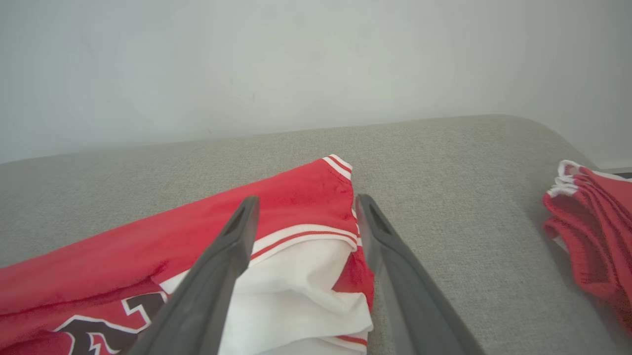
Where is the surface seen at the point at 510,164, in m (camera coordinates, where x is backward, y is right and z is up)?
(-0.284, 0.231, 0.037)

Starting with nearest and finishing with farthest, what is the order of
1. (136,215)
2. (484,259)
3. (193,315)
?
(193,315), (484,259), (136,215)

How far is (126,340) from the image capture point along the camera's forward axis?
15.7 cm

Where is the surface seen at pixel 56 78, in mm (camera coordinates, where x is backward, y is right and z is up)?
(-449, -512, 229)

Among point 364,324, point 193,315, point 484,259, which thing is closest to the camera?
point 193,315

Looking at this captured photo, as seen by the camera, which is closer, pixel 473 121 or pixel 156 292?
pixel 156 292

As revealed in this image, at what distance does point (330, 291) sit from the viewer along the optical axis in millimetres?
168

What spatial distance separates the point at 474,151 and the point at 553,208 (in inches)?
4.93

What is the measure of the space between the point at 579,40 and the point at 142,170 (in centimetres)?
76.2

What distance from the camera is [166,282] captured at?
0.556 ft

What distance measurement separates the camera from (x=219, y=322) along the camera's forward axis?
6.9 centimetres

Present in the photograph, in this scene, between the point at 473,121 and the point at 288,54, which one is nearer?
the point at 473,121

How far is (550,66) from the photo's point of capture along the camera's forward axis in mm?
442

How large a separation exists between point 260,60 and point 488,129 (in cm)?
39.5

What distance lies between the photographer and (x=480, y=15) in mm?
388

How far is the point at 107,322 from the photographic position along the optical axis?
0.516ft

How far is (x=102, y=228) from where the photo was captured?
10.13 inches

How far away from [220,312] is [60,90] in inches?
26.64

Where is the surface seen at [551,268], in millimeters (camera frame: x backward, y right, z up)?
(-192, 194, -61)

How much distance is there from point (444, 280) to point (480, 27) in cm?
44.8

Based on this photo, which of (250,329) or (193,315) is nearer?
(193,315)

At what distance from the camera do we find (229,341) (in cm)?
15.6

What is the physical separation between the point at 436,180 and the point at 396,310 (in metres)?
0.237
